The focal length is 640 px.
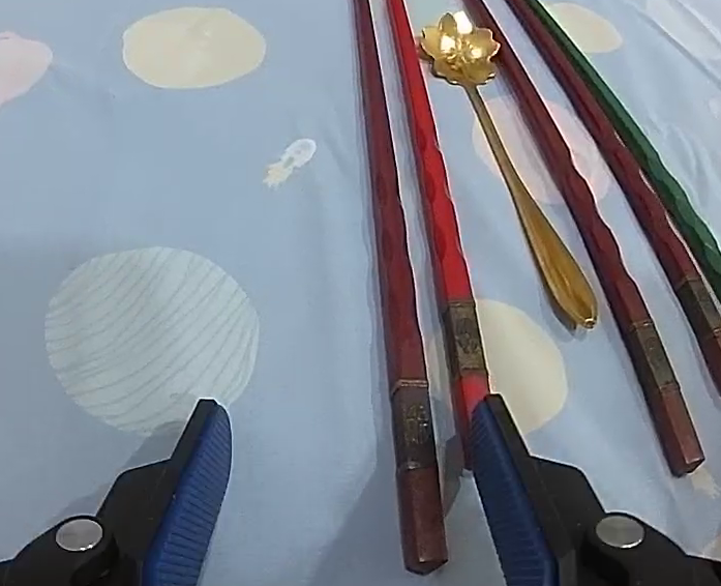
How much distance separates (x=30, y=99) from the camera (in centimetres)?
16.4

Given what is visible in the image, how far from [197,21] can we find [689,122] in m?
0.183

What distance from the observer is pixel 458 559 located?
119mm

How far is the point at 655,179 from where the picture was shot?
0.611 feet

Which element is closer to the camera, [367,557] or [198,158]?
[367,557]

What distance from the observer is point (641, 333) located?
150mm

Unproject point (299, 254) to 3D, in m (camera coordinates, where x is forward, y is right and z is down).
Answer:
(0.152, -0.015, -0.009)

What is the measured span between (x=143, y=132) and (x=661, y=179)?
15.8 centimetres

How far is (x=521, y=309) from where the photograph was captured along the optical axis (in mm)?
154

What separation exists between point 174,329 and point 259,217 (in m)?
0.037

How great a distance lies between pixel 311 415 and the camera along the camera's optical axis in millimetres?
131

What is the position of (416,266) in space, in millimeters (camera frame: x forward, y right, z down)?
(156, 14, -6)

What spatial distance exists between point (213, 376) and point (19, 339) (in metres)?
0.045

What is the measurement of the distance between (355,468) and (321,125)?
9.8 centimetres

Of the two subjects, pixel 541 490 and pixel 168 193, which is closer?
pixel 541 490

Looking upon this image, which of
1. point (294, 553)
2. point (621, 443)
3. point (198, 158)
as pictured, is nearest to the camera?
point (294, 553)

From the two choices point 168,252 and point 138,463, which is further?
point 168,252

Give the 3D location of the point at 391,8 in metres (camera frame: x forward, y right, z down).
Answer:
(0.212, 0.012, -0.101)

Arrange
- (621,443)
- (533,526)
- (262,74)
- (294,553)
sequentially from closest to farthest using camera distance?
(533,526) < (294,553) < (621,443) < (262,74)

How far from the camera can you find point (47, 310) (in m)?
0.132

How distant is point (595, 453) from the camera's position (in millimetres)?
135

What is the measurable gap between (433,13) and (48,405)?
18.5 centimetres

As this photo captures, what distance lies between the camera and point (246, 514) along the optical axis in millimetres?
117
